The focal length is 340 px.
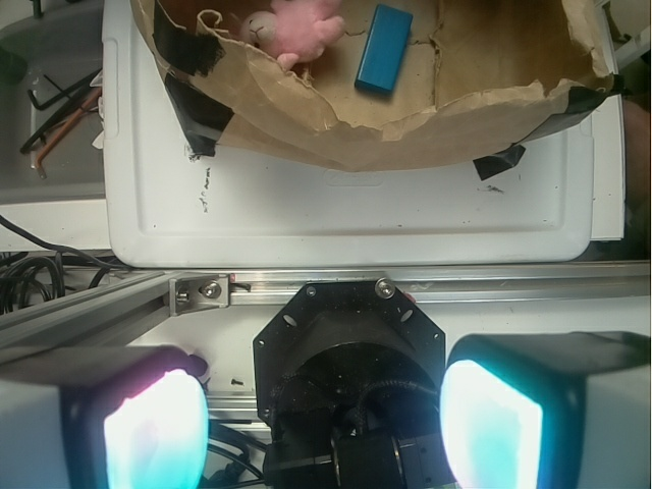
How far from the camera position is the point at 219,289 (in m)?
0.267

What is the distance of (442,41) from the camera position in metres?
0.258

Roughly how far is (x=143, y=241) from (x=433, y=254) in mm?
235

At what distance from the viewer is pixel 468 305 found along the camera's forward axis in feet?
0.877

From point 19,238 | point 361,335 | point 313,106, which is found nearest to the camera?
point 313,106

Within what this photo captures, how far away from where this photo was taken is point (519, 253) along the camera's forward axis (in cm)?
26.2

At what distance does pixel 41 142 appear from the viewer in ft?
1.130

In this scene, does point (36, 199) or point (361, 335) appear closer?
point (361, 335)

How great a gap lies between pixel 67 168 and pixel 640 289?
55.6 centimetres

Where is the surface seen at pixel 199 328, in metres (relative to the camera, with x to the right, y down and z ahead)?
(-0.099, 0.071, 0.298)

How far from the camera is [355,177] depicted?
0.874 feet

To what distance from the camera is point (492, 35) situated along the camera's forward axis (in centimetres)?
25.5

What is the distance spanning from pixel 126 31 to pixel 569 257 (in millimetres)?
411

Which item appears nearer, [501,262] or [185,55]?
[185,55]

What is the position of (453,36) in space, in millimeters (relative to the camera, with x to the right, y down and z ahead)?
(115, -171, 257)

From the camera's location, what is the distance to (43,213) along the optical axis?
11.32 inches

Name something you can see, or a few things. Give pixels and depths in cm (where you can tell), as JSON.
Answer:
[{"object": "dark motor housing", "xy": [351, 448]}, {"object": "black octagonal base plate", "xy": [349, 342], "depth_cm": 19.6}]

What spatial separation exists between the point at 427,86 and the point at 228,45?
0.609 feet
